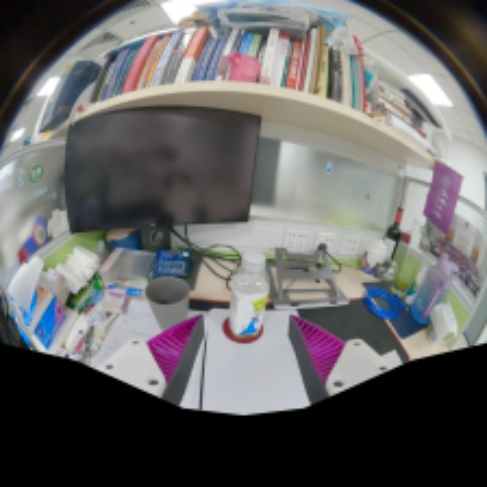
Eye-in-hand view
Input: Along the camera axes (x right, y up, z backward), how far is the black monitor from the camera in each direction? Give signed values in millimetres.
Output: (-204, 182, -427)
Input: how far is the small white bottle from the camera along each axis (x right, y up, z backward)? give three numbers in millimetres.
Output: (3, -98, -309)
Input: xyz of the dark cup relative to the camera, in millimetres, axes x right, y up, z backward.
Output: (-159, -100, -366)
